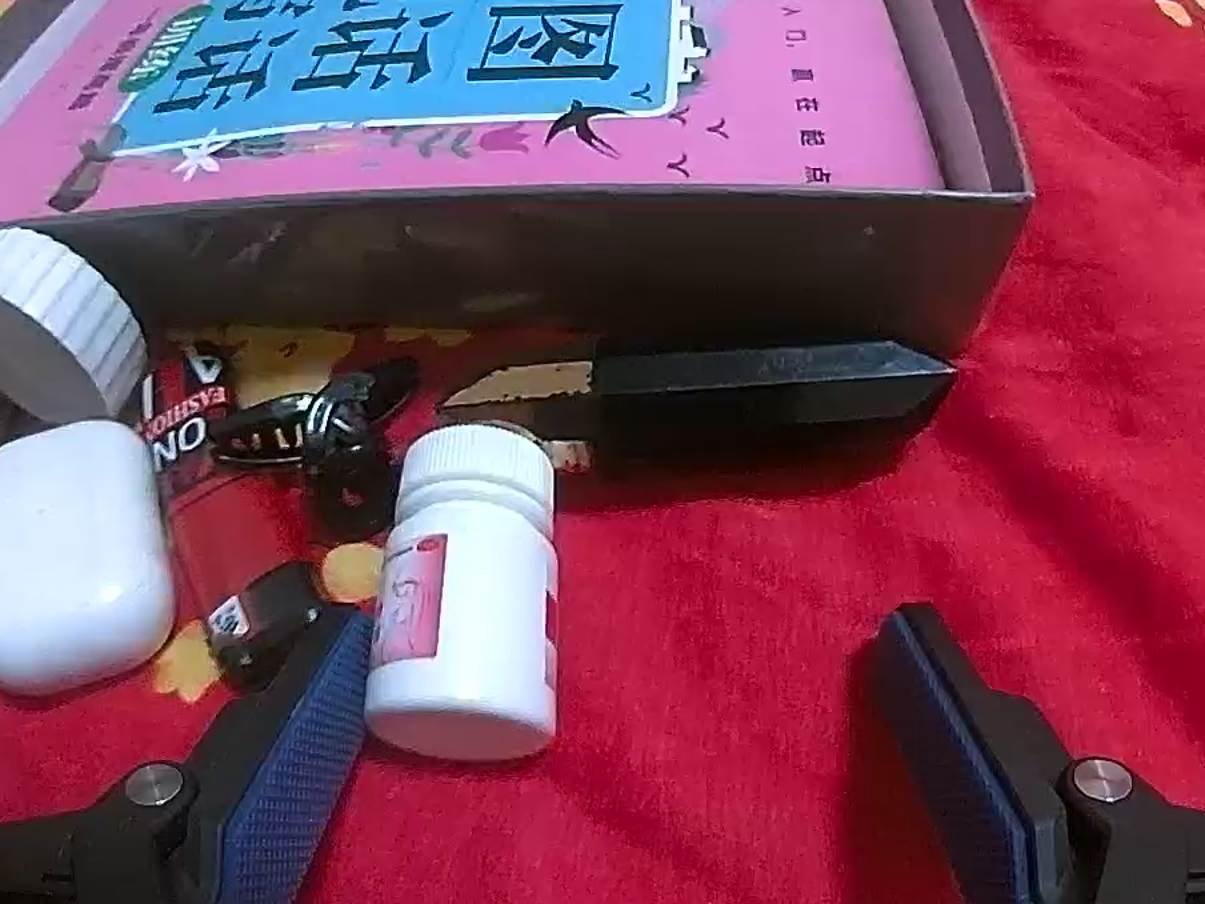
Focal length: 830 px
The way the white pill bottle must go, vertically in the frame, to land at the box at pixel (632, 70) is up.
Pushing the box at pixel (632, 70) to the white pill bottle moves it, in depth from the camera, closer
